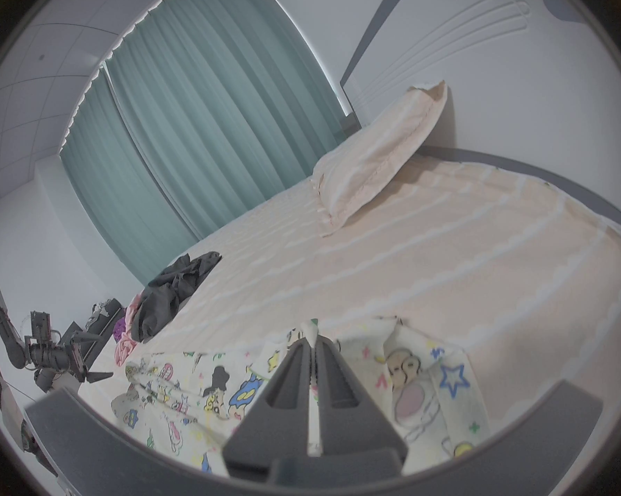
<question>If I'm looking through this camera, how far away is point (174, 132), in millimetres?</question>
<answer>Somewhere near 1160 millimetres.</answer>
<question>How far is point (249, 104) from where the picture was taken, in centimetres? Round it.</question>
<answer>Roughly 113 centimetres.</answer>
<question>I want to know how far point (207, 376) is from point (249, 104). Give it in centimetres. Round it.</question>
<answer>Best guess: 164 centimetres.</answer>
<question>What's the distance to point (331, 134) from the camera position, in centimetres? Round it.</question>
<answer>It's 135 centimetres away.</answer>
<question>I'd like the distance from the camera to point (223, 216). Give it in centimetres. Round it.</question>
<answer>Estimated at 159 centimetres.</answer>
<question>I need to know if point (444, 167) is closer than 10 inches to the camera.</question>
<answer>No</answer>
